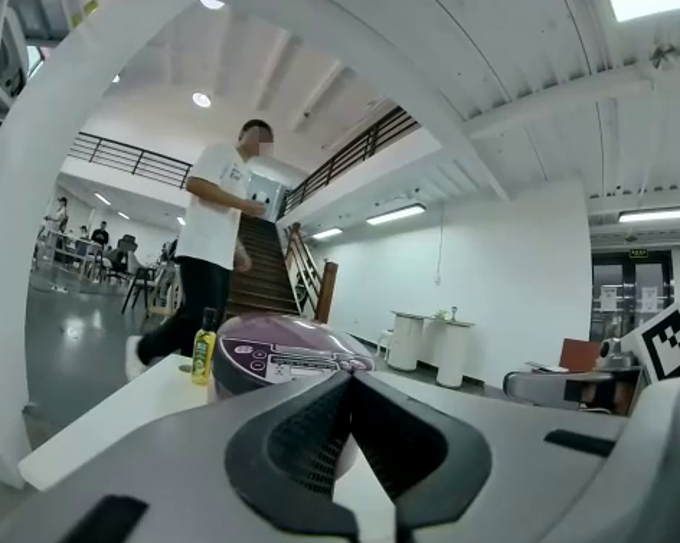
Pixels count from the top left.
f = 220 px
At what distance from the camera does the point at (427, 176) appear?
8.8 ft

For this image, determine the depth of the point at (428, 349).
9.4 ft

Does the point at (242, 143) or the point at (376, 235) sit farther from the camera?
the point at (376, 235)

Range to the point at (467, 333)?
7.3 ft

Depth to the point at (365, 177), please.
9.5 ft

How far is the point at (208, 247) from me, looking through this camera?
3.3 ft

